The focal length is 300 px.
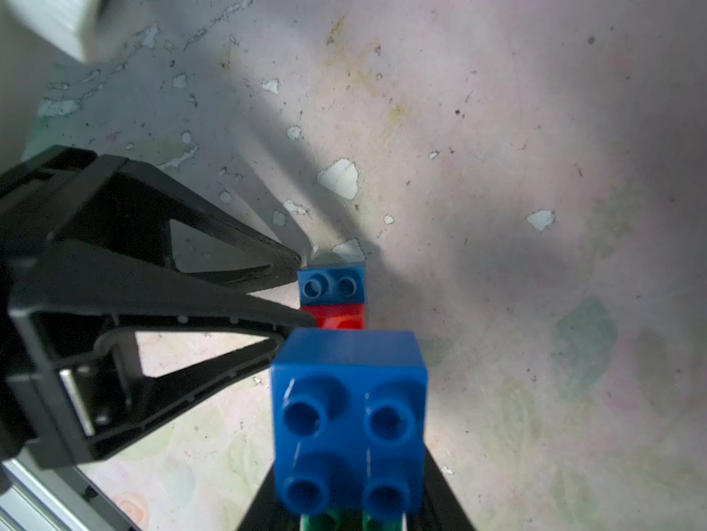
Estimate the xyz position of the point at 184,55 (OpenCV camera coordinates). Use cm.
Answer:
(-8.7, -10.1, 15.3)

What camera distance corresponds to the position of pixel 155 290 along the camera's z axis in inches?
3.25

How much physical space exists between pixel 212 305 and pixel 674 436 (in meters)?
0.24

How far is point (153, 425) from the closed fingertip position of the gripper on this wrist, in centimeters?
6.7

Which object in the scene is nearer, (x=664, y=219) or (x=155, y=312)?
(x=155, y=312)

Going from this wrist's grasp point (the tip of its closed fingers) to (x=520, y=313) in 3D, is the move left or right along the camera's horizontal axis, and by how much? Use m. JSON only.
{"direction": "right", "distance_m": 0.090}

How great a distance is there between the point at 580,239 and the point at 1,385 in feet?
0.71

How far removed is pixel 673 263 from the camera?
0.15 m

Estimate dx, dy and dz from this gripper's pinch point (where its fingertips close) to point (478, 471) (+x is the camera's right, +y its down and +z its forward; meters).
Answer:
(0.074, 0.057, 0.077)

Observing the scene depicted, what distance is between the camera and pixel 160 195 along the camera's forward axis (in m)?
0.12

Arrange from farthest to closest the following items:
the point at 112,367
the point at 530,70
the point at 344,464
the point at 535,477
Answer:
1. the point at 535,477
2. the point at 530,70
3. the point at 112,367
4. the point at 344,464

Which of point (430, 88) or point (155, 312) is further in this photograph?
point (430, 88)

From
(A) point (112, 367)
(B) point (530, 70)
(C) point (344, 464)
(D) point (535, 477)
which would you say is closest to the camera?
(C) point (344, 464)

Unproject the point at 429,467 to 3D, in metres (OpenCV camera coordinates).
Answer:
(0.019, 0.048, 0.075)

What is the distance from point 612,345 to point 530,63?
13.7 centimetres

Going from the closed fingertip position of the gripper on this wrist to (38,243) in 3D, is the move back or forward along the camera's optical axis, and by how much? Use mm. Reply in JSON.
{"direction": "back", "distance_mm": 19}

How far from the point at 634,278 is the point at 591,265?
2.2cm

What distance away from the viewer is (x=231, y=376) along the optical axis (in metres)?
0.11

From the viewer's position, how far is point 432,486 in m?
0.07

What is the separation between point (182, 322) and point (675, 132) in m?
0.22

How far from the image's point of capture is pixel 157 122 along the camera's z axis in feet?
0.52

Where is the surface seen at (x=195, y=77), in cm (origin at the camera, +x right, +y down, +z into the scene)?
(-8.2, -9.1, 15.4)

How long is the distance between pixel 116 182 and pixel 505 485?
237 millimetres

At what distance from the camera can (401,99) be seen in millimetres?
149

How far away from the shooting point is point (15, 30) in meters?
0.07

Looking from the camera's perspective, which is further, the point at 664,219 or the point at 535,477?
the point at 535,477

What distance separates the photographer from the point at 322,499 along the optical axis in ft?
0.20
